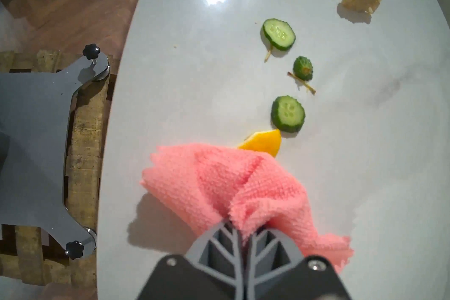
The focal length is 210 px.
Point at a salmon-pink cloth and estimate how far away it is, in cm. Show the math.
Pixel: (208, 184)
Opposite edges: (242, 235), (262, 152)
Apparent span = sqrt((262 - 242)^2 + (235 - 152)^2) = 85 px
Physical span: about 4.7 cm
Depth = focal length * physical span / apparent span = 210 * 4.7 / 85 = 11.6 cm
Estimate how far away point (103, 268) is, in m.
0.096
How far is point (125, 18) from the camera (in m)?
0.882
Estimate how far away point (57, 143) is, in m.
0.603
